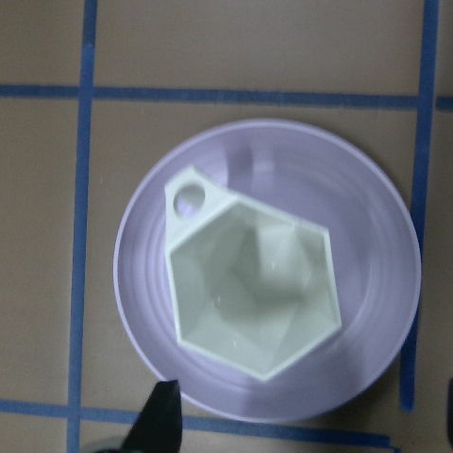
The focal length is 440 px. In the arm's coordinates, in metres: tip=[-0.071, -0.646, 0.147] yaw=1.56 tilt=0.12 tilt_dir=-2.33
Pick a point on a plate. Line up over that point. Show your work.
Plate: pixel (295, 167)
Spot straight below the gripper: (317, 345)
Error right in the picture ≈ -0.015 m
Error up in the picture ≈ 0.095 m
Picture right, in the arm's axes = (cos(yaw), sin(yaw)) = (cos(1.56), sin(1.56)) = (0.011, 1.000)
Picture up, in the arm's axes = (-sin(yaw), cos(yaw)) = (-1.000, 0.011)
Move = error right × picture right + error up × picture up = -0.015 × (0.011, 1.000) + 0.095 × (-1.000, 0.011) = (-0.095, -0.014) m
New position = tip + move = (-0.071, -0.646) + (-0.095, -0.014) = (-0.166, -0.660) m
Length of the move = √((-0.095)² + (-0.014)²) = 0.096 m
Lined up already (within 0.02 m)? 0.096 ≥ 0.02, so no
